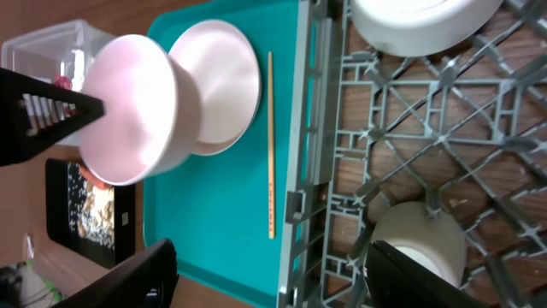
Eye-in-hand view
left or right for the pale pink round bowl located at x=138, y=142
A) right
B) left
B)
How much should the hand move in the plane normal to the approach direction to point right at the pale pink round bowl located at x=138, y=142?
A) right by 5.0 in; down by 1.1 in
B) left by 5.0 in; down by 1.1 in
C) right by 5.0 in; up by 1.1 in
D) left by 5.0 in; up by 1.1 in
B)
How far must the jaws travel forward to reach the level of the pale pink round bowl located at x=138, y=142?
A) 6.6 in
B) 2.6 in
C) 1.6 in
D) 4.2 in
A)
